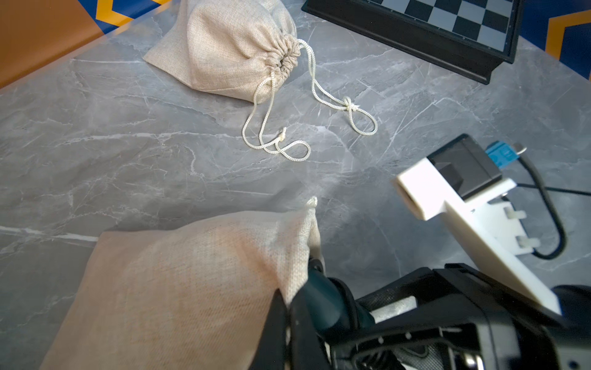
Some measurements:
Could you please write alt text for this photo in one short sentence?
A robotic gripper holds beige fabric above a grey marbled surface, with a drawstring pouch and a checkered board nearby.
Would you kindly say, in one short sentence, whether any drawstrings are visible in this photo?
Yes, there are pale drawstrings lying on the surface.
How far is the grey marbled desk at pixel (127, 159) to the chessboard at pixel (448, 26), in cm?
47.5
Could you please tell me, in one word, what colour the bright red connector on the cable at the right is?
Blue
